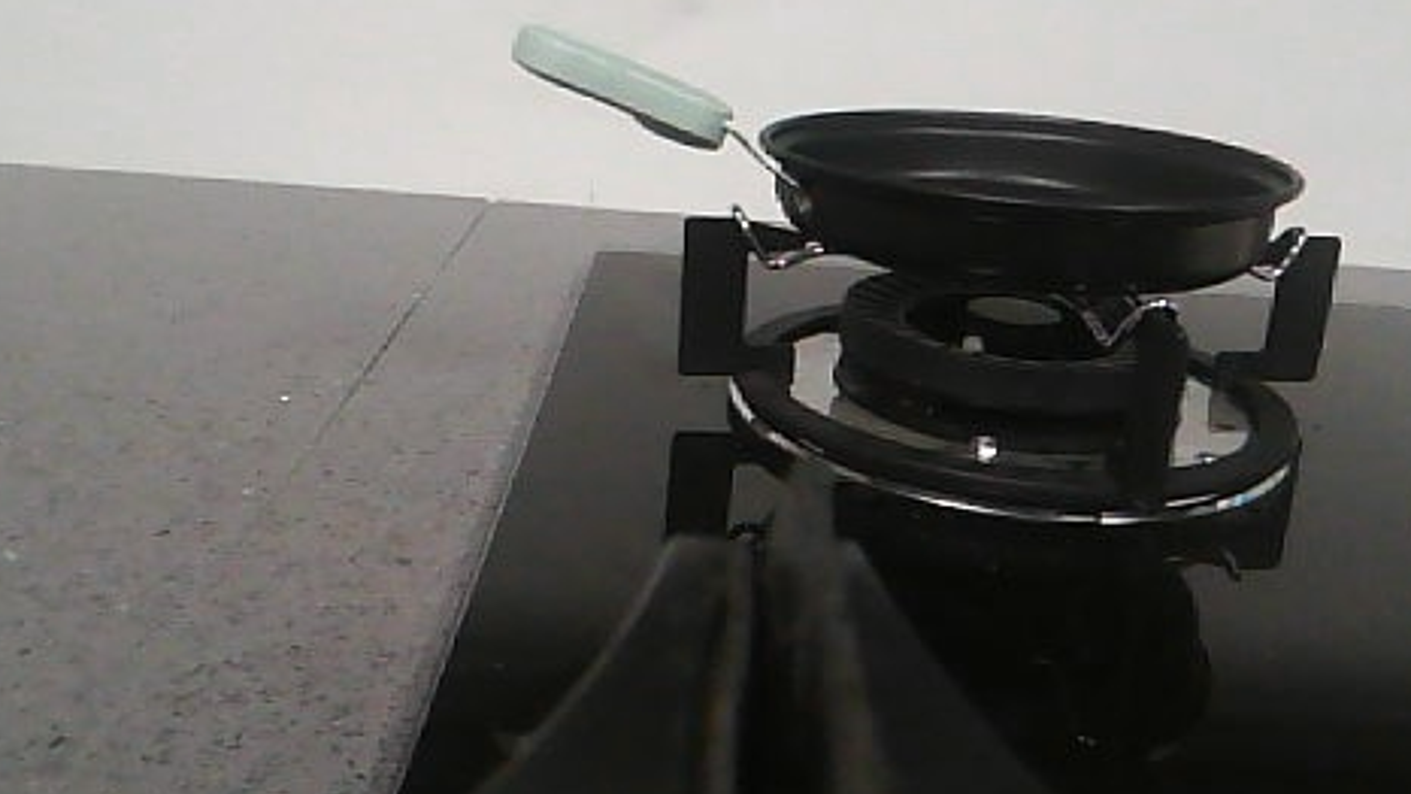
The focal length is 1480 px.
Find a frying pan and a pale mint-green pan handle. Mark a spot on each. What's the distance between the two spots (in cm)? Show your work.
Frying pan: pixel (1049, 204), depth ~ 38.0 cm
Pale mint-green pan handle: pixel (670, 107), depth ~ 40.6 cm
Gap in the image plane ~ 10.3 cm
Depth gap = 40.6 - 38.0 = 2.6 cm
Straight-line distance = sqrt(gap in the image plane**2 + depth gap**2) = sqrt(10.3**2 + 2.6**2) = 10.6 cm
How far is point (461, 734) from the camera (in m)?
0.289
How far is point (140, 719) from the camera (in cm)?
28.9
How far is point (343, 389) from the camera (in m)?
0.467
